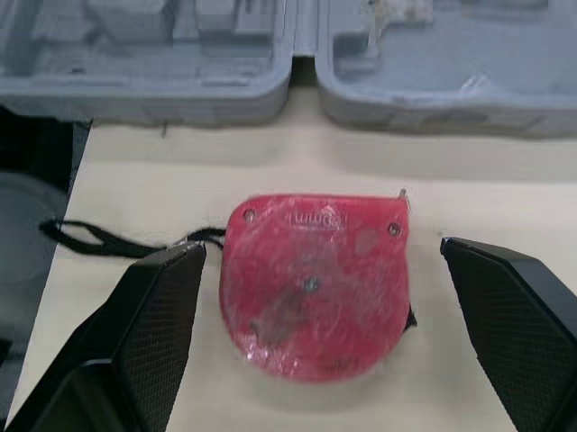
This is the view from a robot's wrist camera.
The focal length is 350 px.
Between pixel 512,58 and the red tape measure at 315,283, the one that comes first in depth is the red tape measure at 315,283.
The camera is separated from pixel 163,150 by 13.5 cm.
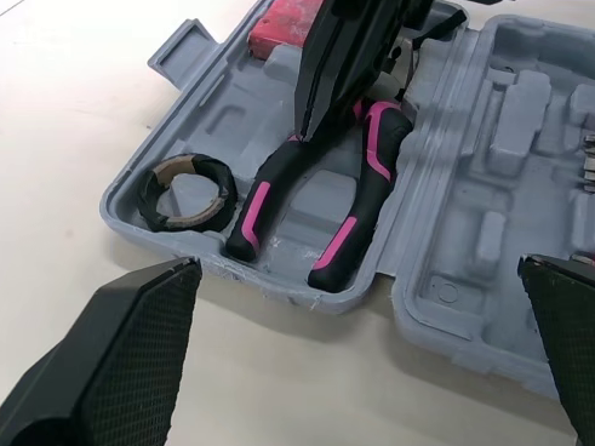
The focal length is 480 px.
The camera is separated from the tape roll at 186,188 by 21.7 cm.
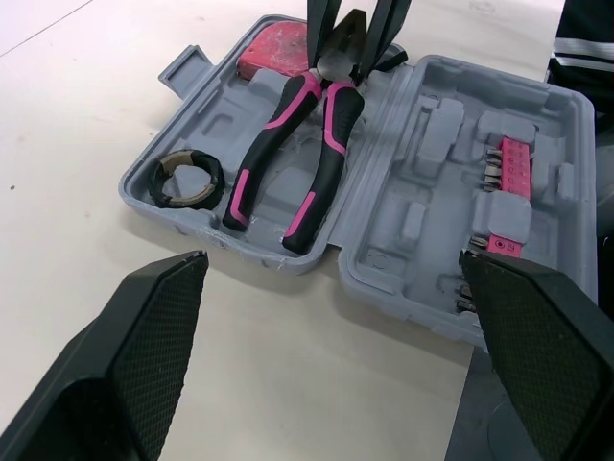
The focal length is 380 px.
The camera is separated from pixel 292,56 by 27.1 cm.
